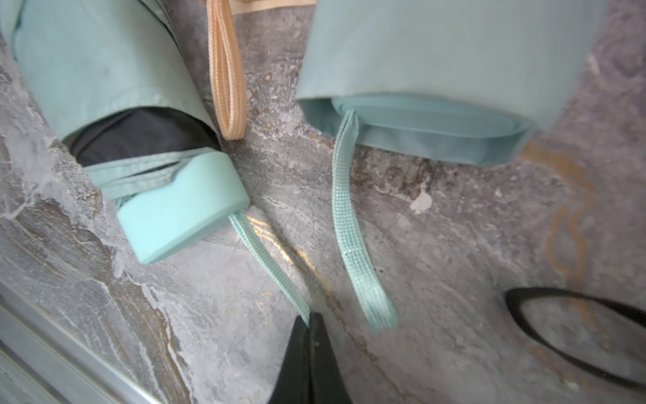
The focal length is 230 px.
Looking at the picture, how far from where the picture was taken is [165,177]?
0.270 ft

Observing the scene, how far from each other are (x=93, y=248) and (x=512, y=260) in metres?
0.21

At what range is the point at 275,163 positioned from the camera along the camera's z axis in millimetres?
102

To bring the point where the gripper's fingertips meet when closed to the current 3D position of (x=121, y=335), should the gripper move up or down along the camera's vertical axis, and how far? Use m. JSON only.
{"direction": "down", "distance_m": 0.022}

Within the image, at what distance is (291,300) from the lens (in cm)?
9.4

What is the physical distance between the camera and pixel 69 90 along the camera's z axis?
0.09 metres

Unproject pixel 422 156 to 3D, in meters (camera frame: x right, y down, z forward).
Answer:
(0.042, -0.015, 0.085)

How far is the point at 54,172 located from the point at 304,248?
16.4cm

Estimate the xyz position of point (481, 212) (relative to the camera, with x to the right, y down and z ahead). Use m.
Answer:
(0.063, 0.005, 0.083)

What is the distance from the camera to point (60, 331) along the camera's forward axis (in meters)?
0.14

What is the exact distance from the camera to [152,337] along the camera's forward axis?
0.12 m

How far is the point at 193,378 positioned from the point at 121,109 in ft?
0.40

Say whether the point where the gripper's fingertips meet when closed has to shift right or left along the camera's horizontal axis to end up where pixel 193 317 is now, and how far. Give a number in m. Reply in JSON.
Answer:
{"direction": "left", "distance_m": 0.061}

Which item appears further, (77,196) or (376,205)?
(77,196)

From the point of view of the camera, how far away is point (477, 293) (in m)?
0.08

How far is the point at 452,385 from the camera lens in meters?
0.09

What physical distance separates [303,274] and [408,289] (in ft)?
0.14

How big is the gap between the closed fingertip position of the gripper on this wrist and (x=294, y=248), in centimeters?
3.2

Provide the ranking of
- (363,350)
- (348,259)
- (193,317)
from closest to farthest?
(348,259)
(363,350)
(193,317)

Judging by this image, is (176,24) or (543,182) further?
(176,24)

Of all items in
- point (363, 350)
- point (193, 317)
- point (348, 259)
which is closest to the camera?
point (348, 259)

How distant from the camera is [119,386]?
13.2cm

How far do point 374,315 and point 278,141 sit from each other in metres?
0.07

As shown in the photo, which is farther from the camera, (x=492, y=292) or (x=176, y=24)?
(x=176, y=24)

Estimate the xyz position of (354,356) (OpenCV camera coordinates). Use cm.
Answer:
(1.8, 6.3, 9.7)

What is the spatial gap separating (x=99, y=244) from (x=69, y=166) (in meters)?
0.05

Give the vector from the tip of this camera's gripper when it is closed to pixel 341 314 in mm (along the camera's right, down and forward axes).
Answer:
(12, -4, 2)
